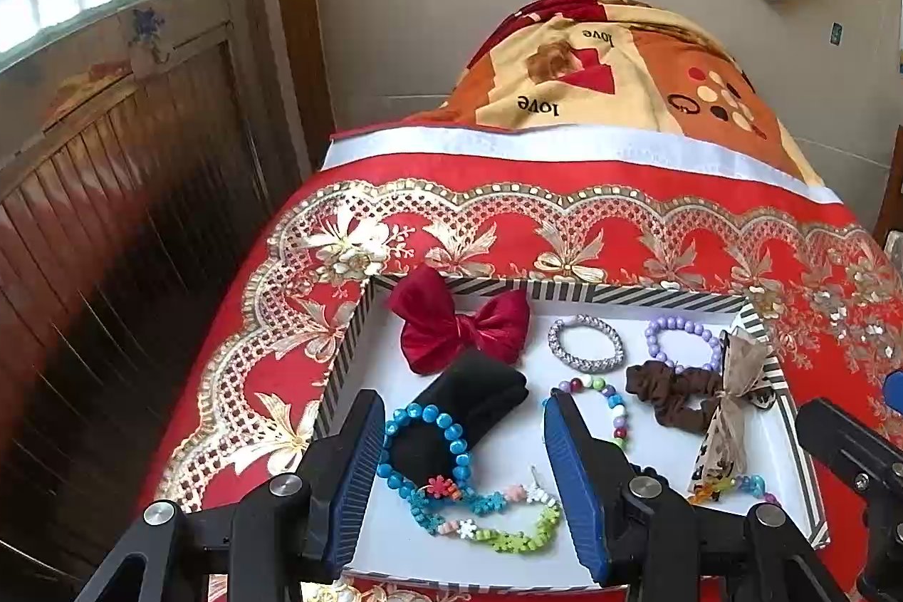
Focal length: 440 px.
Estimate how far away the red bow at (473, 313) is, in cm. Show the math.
True size ≈ 9.4 cm
Edge pixels: (405, 321), (528, 307)
Size in the image = √((528 − 405)² + (321 − 307)²) = 124 px
Depth = focal length × true size ÷ size in the image = 440 × 9.4 ÷ 124 = 33.4 cm
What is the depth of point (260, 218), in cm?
65.4
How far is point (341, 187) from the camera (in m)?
0.461
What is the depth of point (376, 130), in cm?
49.2
